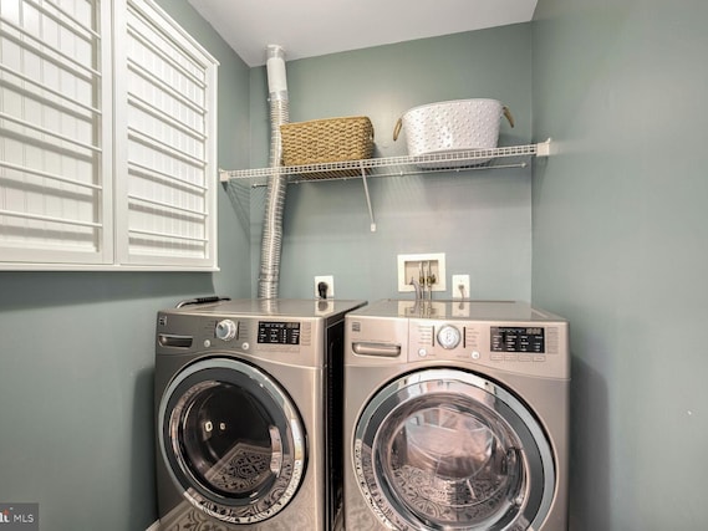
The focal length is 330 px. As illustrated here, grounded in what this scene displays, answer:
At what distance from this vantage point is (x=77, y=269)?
1.01 metres

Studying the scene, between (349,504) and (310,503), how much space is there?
13cm

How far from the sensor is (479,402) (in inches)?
39.1

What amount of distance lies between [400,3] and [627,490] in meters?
1.99

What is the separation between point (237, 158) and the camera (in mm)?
1932

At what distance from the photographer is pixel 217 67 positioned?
1.70 m

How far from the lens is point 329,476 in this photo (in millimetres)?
1163

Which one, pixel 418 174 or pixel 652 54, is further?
pixel 418 174

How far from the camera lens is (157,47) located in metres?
1.32

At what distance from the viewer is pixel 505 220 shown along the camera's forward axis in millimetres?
1762

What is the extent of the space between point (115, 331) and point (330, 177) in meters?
1.24

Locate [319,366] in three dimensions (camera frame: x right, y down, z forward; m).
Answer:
(-0.12, 0.33, 1.10)

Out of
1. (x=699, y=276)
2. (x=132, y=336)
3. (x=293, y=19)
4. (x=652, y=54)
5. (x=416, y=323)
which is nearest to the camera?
(x=699, y=276)

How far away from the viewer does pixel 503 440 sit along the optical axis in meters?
1.03

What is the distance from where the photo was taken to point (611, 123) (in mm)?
899

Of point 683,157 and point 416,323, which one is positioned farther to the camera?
point 416,323

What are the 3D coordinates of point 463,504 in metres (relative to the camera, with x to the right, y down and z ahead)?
(0.35, 0.76, 1.07)

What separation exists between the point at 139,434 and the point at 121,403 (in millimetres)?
165

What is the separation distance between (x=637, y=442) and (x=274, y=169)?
1.71 meters

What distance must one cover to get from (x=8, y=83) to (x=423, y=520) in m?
1.73

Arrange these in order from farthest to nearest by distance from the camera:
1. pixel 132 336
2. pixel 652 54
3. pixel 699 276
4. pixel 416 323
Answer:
pixel 132 336 → pixel 416 323 → pixel 652 54 → pixel 699 276

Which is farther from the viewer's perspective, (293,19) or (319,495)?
(293,19)

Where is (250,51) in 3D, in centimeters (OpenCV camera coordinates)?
(-60, -123, 193)
